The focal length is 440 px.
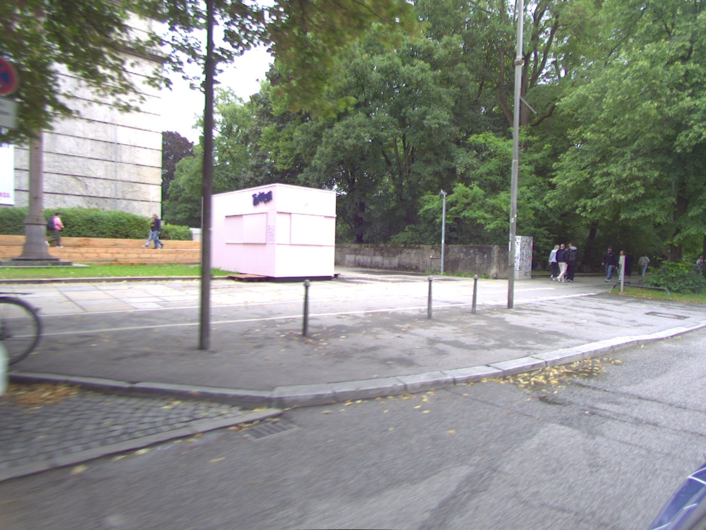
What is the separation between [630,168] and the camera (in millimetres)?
15644

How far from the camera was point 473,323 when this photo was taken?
8.58 metres

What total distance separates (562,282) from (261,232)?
13.2 m

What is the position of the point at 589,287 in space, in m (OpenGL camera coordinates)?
(9.46, -0.87, -17.56)

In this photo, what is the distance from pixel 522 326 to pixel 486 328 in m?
0.89

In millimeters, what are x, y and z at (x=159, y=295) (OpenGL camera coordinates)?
(-4576, -686, -10348)

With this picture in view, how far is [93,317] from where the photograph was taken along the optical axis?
23.9 feet

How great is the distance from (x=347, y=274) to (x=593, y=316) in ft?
34.2

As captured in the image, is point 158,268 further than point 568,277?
No

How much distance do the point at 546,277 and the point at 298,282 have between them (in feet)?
43.5

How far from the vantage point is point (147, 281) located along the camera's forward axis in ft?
43.4

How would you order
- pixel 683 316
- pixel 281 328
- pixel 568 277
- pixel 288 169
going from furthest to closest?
pixel 288 169
pixel 568 277
pixel 683 316
pixel 281 328

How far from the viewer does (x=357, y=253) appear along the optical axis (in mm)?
27307

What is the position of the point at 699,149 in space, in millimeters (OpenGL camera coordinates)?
(12596, 4019, -15941)

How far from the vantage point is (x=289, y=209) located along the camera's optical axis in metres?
14.5

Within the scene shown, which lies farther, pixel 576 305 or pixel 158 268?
pixel 158 268

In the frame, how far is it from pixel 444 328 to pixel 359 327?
155cm

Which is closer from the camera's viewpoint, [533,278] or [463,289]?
[463,289]

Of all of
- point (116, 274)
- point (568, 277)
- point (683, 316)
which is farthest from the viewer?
point (568, 277)

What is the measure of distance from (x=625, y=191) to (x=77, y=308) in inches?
687

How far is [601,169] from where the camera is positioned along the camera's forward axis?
56.5ft

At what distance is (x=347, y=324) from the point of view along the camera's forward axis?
7759 mm

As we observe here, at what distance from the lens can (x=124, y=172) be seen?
1066 inches
